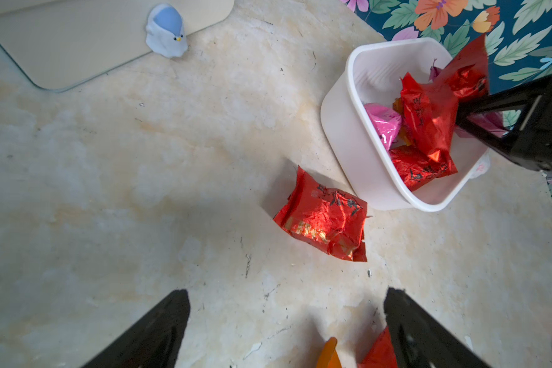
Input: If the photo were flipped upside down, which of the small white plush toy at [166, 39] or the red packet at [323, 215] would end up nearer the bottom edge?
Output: the small white plush toy
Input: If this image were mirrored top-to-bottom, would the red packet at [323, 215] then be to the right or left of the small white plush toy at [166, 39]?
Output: right
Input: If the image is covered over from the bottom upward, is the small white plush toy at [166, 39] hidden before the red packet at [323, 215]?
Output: no
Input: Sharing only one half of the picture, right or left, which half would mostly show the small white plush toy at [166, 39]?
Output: left
